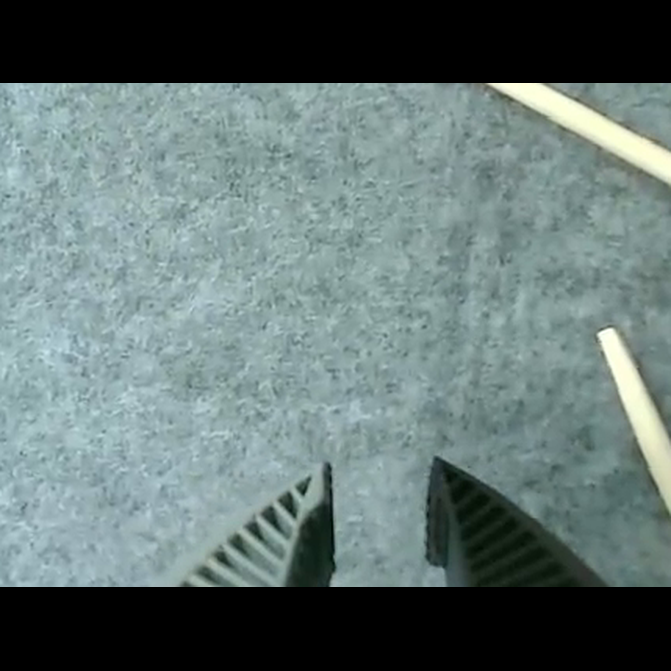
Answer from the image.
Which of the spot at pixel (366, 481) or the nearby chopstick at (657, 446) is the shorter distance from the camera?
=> Of the spot at pixel (366, 481) and the nearby chopstick at (657, 446), the camera is closer to the nearby chopstick at (657, 446).
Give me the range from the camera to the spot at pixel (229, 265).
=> The depth of the spot at pixel (229, 265) is 7.4 in.
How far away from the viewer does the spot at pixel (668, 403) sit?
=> Looking through the camera, the spot at pixel (668, 403) is about 5.7 in away.
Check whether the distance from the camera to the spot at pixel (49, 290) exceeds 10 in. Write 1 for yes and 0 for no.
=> 0
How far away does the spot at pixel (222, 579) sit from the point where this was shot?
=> The spot at pixel (222, 579) appears at a camera distance of 3.9 in.
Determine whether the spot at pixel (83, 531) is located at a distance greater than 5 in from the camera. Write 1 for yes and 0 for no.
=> 1
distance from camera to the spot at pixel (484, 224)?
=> Looking through the camera, the spot at pixel (484, 224) is about 6.5 in away.
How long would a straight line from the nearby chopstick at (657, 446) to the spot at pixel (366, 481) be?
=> The vector from the nearby chopstick at (657, 446) to the spot at pixel (366, 481) has a length of 2.5 in.
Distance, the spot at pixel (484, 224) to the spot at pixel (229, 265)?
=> The actual distance between the spot at pixel (484, 224) and the spot at pixel (229, 265) is close to 2.6 in.
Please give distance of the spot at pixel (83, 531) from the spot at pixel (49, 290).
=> The 3D distance between the spot at pixel (83, 531) and the spot at pixel (49, 290) comes to 2.7 in.
